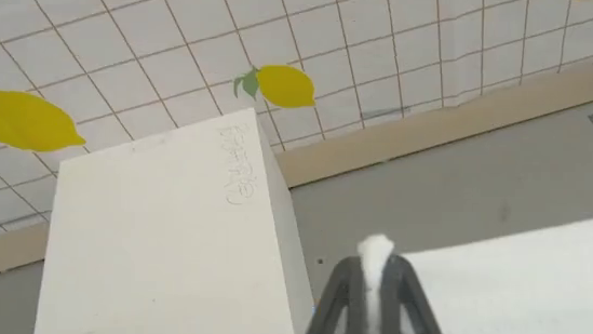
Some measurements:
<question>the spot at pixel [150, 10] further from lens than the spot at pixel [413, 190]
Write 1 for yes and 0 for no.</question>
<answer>0</answer>
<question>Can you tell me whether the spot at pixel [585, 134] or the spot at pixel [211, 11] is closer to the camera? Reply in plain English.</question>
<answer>The spot at pixel [211, 11], it seems.</answer>
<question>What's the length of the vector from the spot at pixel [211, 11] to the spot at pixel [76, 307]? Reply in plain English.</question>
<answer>I get 0.292 m.</answer>
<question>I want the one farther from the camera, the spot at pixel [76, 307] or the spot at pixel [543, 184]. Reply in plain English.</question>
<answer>The spot at pixel [543, 184], it's more distant.</answer>
